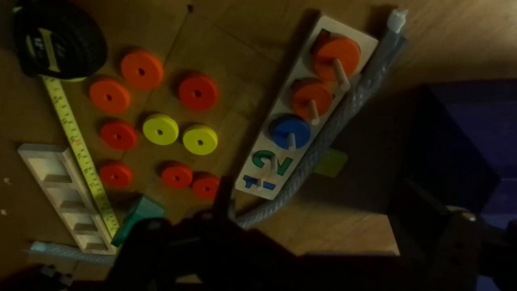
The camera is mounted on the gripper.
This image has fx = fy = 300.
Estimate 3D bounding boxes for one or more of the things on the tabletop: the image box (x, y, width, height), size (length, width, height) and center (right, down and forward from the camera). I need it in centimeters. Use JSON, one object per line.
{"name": "wooden number peg board", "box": [235, 14, 143, 185], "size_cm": [21.1, 5.4, 5.5], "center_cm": [3.2, -0.9, 28.5]}

